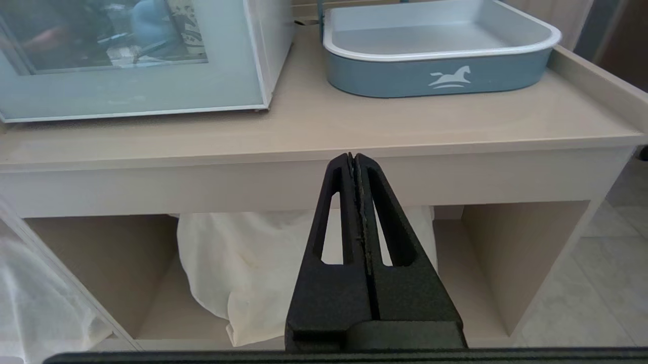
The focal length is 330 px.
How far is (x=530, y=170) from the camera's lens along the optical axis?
396 millimetres

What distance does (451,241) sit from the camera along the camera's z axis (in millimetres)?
853

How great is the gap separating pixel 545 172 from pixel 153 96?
0.50m

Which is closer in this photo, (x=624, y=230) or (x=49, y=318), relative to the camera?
(x=49, y=318)

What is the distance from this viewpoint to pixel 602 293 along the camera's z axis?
3.628 feet

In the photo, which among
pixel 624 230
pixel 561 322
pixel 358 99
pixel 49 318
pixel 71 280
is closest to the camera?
pixel 358 99

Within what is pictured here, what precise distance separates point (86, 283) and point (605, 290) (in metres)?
1.49

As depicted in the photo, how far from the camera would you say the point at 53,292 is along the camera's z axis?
2.334 ft

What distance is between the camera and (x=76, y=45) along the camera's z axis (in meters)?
0.39

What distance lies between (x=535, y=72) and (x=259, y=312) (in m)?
0.66

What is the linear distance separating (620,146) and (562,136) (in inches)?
2.87

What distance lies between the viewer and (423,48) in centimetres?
59.7

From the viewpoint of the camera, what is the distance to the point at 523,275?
2.023ft

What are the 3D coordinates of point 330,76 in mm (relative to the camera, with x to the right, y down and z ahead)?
(6, -160, 500)

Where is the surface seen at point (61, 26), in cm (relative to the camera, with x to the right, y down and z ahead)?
(-30.5, -17.9, 37.6)

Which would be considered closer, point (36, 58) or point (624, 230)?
point (36, 58)

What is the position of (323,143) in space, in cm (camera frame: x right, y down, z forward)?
(-0.4, -4.5, 38.6)

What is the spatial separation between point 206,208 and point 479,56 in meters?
0.41

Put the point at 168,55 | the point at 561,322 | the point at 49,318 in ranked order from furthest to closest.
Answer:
the point at 561,322 > the point at 49,318 > the point at 168,55

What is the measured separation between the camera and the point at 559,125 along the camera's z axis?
382 millimetres

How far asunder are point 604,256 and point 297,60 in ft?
4.36

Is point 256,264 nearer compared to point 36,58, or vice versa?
point 36,58

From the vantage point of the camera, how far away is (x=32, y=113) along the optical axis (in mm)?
443
